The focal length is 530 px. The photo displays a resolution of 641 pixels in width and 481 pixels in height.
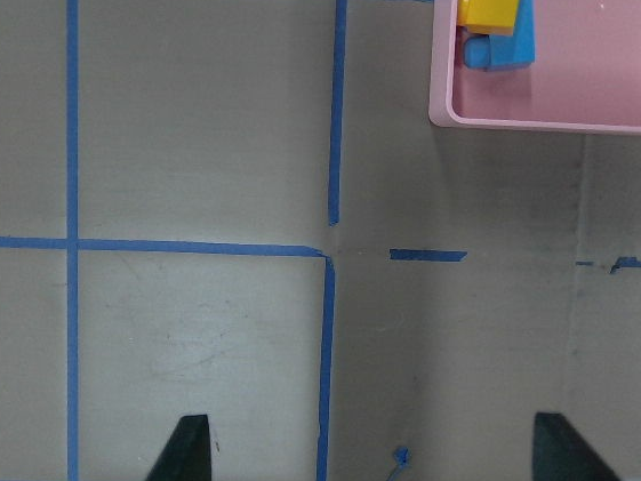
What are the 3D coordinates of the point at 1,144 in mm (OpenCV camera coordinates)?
(-290, -88, 487)

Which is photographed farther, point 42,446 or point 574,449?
point 42,446

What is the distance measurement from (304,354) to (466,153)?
0.808 feet

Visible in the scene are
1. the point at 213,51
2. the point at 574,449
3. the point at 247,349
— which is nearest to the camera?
the point at 574,449

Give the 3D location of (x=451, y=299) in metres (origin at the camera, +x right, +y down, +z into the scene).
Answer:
(0.127, 0.057, 0.510)

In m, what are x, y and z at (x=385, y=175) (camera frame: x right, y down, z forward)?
(0.061, -0.061, 0.496)

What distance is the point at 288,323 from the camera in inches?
20.10

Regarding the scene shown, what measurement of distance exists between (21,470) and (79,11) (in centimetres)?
43.7

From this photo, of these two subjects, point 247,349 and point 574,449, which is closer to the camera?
point 574,449

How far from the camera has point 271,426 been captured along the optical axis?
1.712 feet

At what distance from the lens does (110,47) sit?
0.479m

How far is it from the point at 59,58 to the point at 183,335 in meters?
0.277

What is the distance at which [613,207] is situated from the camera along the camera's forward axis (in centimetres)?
50.3

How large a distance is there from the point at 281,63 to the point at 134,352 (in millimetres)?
305

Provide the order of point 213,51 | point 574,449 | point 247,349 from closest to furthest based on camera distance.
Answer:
point 574,449 < point 213,51 < point 247,349

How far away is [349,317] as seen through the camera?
20.11 inches

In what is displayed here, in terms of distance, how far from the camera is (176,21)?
0.477m

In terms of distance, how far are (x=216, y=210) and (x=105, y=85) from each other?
0.150m

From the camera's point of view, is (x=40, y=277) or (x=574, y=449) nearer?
(x=574, y=449)

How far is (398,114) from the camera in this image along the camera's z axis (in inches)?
19.28

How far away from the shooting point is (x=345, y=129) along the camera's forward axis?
491mm

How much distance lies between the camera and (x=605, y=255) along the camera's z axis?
1.666ft

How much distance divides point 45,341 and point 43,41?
0.276 metres
